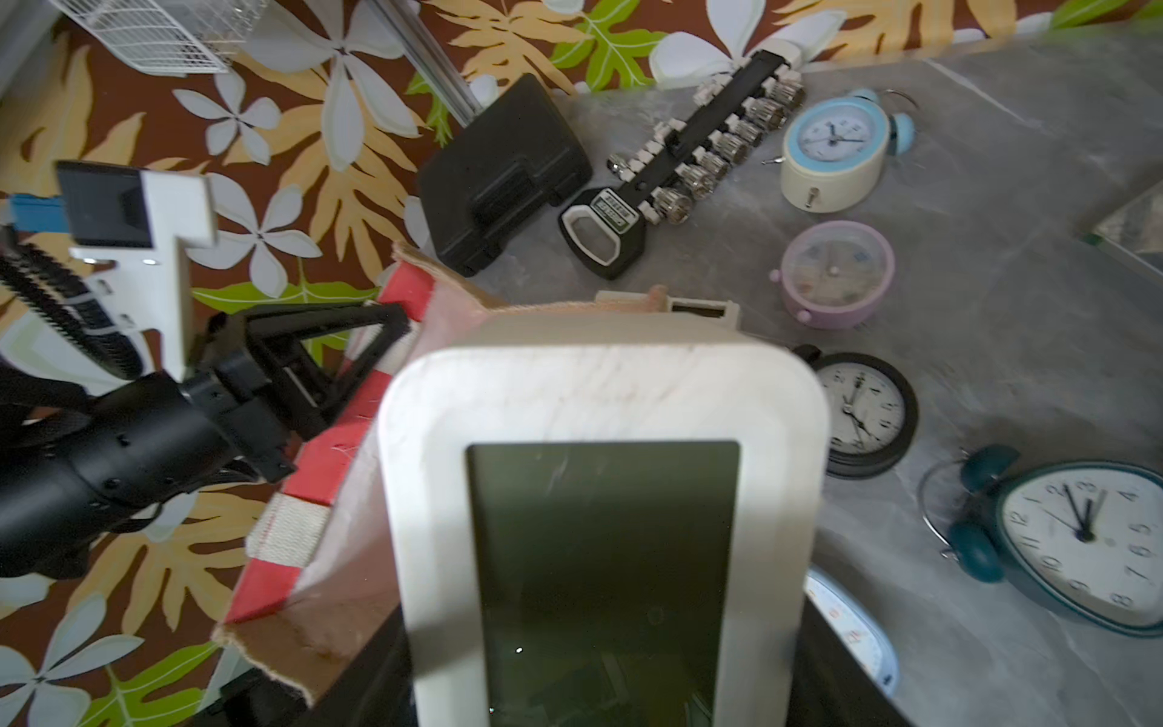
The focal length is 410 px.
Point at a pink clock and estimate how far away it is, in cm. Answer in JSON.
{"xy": [833, 276], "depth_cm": 35.7}
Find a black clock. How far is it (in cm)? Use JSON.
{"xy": [870, 392], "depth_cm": 30.8}
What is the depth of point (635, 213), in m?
0.48
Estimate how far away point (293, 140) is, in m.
0.54
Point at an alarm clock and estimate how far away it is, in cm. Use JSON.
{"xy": [842, 137], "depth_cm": 36.9}
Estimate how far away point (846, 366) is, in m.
0.31
